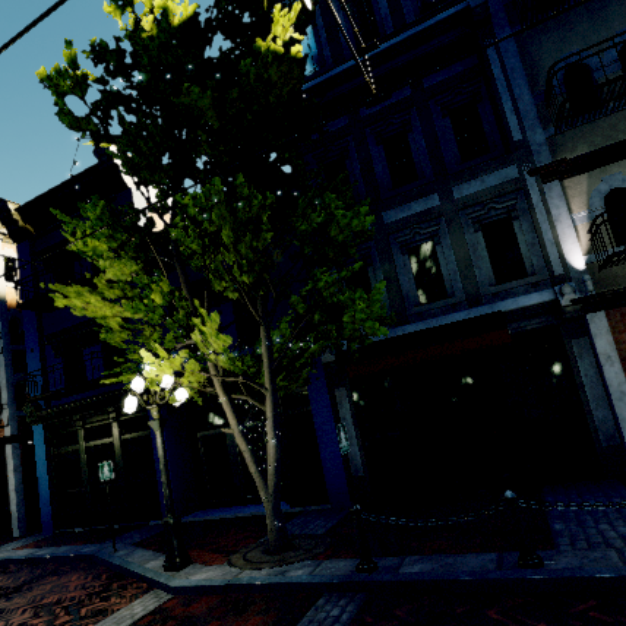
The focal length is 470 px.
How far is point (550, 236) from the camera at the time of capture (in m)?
10.0

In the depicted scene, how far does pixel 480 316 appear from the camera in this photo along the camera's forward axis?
32.7 ft

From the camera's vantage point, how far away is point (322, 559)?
7.12 meters

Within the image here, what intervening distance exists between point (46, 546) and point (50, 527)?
1.98 m

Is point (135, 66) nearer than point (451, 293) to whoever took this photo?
Yes

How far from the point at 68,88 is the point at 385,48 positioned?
25.0ft

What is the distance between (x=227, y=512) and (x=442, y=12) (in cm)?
1340

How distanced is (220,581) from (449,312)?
7.17 m

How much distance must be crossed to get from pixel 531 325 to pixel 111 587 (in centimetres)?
942

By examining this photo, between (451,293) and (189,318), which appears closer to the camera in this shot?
(189,318)

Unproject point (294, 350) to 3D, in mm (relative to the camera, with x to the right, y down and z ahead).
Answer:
(-380, 731, 8810)

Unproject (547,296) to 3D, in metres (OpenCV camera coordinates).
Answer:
(4.57, -0.29, 9.70)

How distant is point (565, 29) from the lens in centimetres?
1065

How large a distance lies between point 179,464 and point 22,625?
20.5 feet

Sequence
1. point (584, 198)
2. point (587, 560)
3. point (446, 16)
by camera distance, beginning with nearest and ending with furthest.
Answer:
point (587, 560), point (584, 198), point (446, 16)

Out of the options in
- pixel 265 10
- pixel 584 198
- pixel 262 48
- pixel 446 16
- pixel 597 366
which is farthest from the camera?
pixel 446 16

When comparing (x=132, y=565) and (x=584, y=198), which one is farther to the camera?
(x=584, y=198)

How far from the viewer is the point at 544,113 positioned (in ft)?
34.7

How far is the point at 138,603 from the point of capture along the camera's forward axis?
6756 mm

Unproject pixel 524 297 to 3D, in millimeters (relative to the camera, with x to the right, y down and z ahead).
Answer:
(4217, -270, 9908)

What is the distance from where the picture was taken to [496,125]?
11178 millimetres

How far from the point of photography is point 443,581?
219 inches

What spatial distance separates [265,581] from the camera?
643 cm
